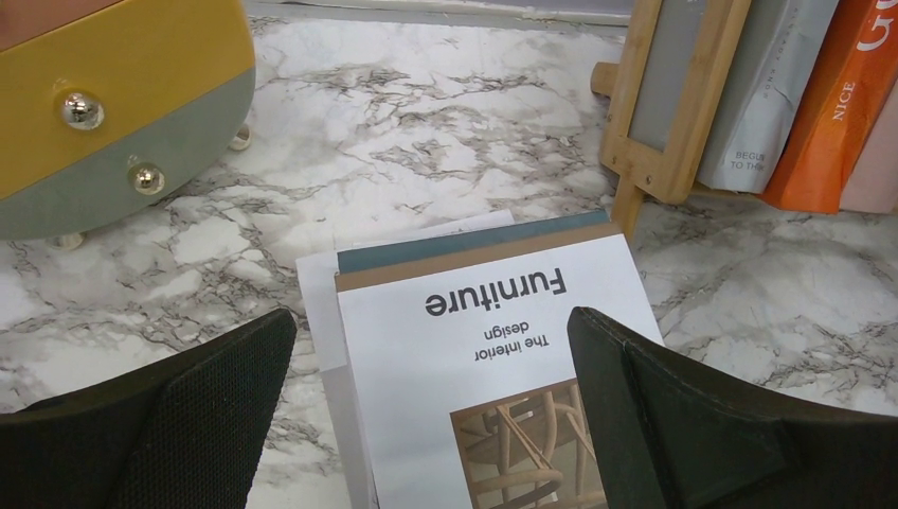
A curtain drawn sideways across the camera's view hides the orange book at pixel x=856, y=68 sooner than the white book at pixel x=456, y=317. Was it drawn from the right or left?
Answer:
right
Which vertical edge of the picture, left or right, is nearest to the pink book at pixel x=870, y=186?
Answer:
right
Suppose the picture is reflected across a vertical line. Would the pink book at pixel x=870, y=186 then sit to the right or left of the white book at pixel x=456, y=317?
Answer:
left
If objects in the photo were listed from top to bottom, which of the orange book at pixel x=856, y=68 or the white book at pixel x=456, y=317 would come earlier?
Answer:
the orange book
If you crop this photo a little at a time from the bottom edge, which of the pink book at pixel x=870, y=186 or the orange book at pixel x=856, y=68 gets cut off first?
Answer:
the pink book
